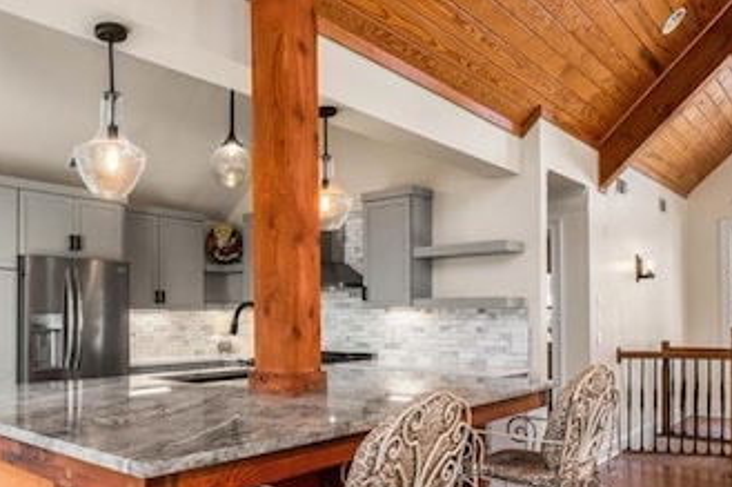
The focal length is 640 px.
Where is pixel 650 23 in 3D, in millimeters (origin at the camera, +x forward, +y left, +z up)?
(4818, -1783, 1400)

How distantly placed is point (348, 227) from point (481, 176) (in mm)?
1460

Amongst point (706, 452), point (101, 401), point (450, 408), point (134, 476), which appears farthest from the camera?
point (706, 452)

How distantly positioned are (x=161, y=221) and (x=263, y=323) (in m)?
3.70

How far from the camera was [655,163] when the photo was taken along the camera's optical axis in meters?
7.65

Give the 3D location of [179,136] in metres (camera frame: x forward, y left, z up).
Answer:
(5.50, 1.65, 0.92)

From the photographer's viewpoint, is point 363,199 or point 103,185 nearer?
point 103,185

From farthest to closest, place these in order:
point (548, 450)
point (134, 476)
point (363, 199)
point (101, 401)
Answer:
point (363, 199), point (548, 450), point (101, 401), point (134, 476)

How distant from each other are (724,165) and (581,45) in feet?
17.2

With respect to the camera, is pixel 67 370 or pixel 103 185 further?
pixel 67 370

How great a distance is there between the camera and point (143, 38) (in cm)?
255

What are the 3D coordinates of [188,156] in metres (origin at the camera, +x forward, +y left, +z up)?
(5.79, 1.65, 0.79)

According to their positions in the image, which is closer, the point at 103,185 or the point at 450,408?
the point at 450,408

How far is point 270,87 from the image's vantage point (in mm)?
2687

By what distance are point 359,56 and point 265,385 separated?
1.86 m

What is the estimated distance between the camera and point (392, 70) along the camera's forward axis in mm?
3794

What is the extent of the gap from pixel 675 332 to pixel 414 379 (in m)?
6.47

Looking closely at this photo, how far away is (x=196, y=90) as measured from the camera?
513 cm

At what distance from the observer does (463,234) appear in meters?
5.22

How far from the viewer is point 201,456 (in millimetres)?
1379

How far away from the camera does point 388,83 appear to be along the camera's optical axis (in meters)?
3.76

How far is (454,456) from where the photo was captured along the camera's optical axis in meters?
1.77

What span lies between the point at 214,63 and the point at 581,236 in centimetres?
397
